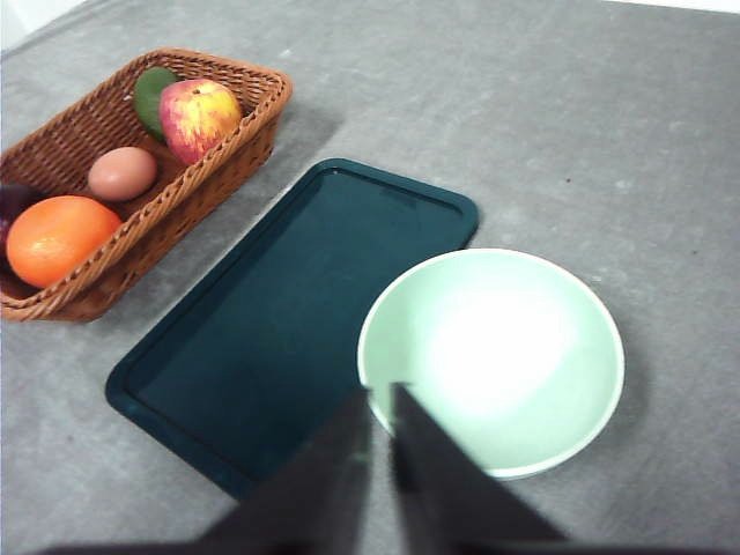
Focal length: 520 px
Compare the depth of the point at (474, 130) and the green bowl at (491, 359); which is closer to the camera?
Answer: I'd say the green bowl at (491, 359).
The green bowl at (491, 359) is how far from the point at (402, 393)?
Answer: Roughly 9.1 in in a straight line.
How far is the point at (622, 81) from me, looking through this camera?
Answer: I'd say 19.3 in.
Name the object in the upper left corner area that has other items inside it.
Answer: A brown woven basket.
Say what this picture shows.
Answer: A robot's gripper is above a grey surface with a basket of produce, a dark tray and a pale green bowl.
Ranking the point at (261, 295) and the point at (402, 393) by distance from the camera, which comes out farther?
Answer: Farther: the point at (261, 295)
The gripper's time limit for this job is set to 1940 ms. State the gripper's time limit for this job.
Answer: The gripper's time limit is 1940 ms.
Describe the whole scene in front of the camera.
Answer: A brown woven basket holding an orange, an egg, a red and yellow fruit and other produce sits at the upper left of a grey surface. Beside it is a dark teal rectangular tray, with a pale green bowl overlapping the tray's edge on the right. Blurry dark gripper fingers reach in from the bottom.
